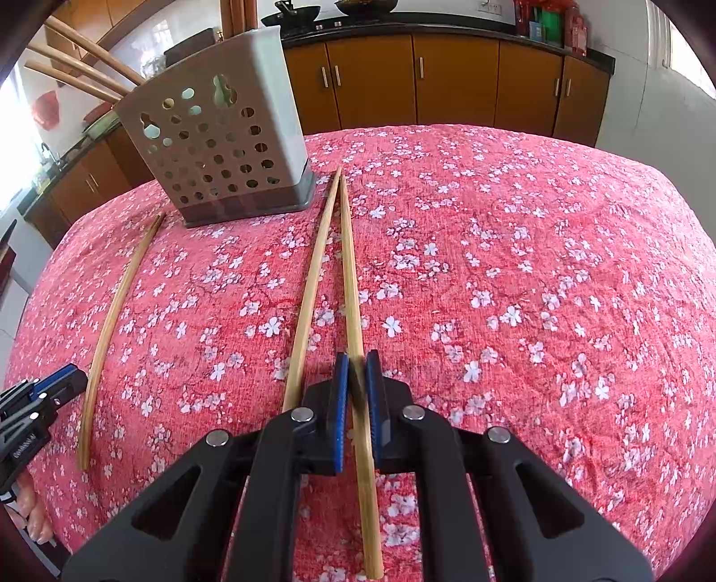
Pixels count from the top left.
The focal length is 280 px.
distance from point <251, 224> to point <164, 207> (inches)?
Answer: Just about 6.3 inches.
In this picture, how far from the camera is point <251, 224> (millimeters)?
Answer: That's 209 millimeters.
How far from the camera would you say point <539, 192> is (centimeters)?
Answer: Roughly 19.7 centimeters from the viewpoint.
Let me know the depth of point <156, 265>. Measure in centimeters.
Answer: It's roughly 19.9 centimeters from the lens.
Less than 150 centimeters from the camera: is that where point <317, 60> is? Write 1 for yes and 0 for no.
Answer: 1
